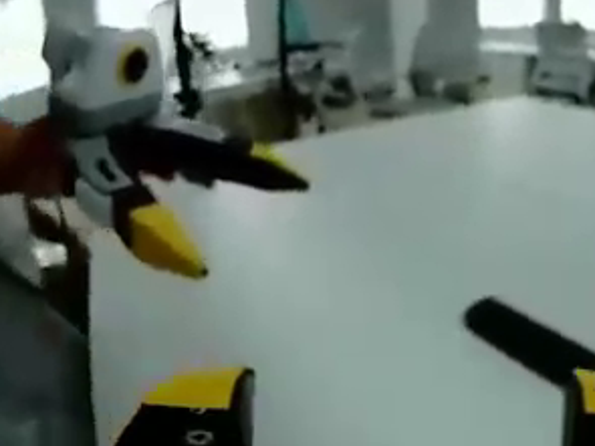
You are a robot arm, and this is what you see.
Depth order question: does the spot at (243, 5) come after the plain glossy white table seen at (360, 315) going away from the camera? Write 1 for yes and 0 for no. 1
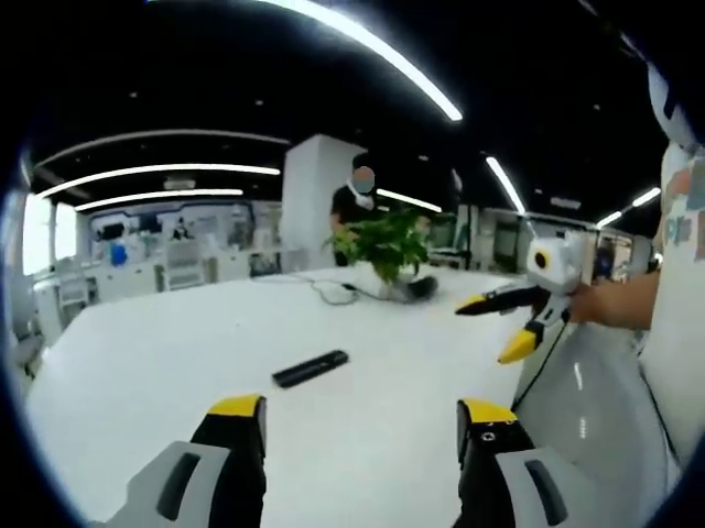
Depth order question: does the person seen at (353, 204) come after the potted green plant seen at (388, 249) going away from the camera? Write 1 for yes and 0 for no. 1
